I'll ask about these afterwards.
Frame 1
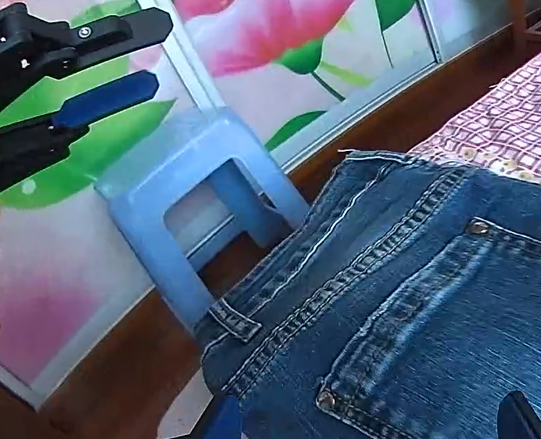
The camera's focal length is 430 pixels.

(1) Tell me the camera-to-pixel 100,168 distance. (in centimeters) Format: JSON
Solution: {"result_cm": 93.2}
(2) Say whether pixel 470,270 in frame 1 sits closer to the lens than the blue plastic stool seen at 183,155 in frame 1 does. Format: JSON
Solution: {"result": true}
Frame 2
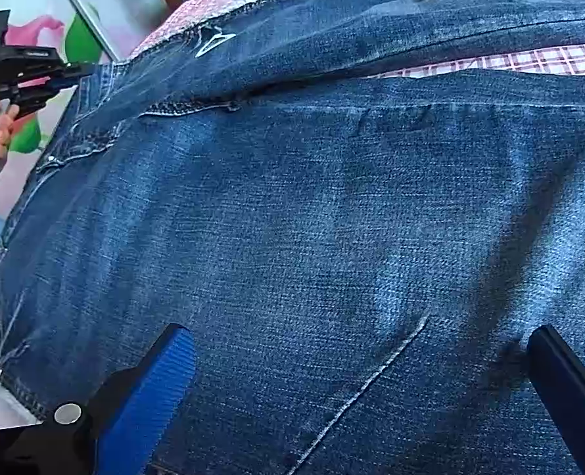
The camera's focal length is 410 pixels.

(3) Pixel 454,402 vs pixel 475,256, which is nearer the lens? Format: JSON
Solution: {"result": "pixel 454,402"}
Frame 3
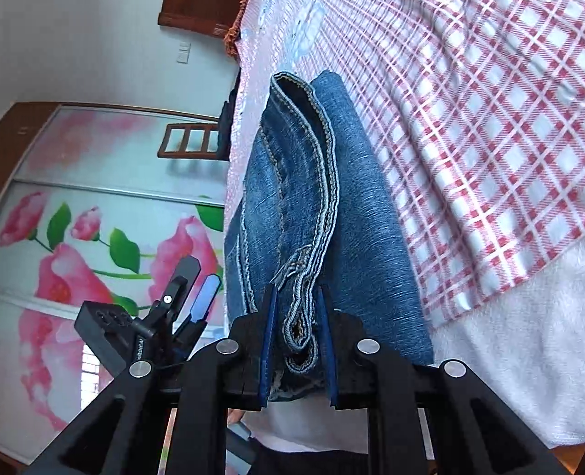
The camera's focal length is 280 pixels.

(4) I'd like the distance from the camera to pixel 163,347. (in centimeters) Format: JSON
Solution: {"result_cm": 19.5}
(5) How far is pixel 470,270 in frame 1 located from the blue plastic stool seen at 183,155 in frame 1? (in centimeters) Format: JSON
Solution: {"result_cm": 57.2}
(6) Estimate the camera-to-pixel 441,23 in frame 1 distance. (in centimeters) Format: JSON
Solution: {"result_cm": 129.5}
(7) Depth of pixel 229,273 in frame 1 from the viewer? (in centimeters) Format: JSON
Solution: {"result_cm": 107.2}
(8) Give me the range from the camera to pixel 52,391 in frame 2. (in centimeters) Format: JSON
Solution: {"result_cm": 18.5}
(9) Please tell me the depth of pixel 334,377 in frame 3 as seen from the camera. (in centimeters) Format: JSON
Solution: {"result_cm": 7.2}
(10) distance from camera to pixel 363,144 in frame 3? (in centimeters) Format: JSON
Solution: {"result_cm": 14.3}
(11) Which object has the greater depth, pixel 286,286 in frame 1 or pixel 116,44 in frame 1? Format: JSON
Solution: {"result": "pixel 286,286 in frame 1"}
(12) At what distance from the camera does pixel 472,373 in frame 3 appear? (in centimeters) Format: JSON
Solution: {"result_cm": 6.2}
